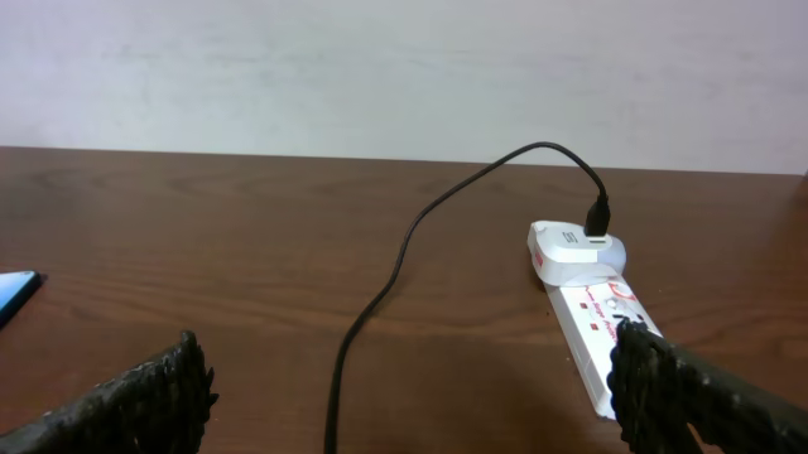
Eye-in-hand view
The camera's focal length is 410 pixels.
Lining my fingers up with the phone takes a sideways move of 0.331 m to the left.
Measured along the approach axis, the fingertips are short of the phone by 0.226 m.
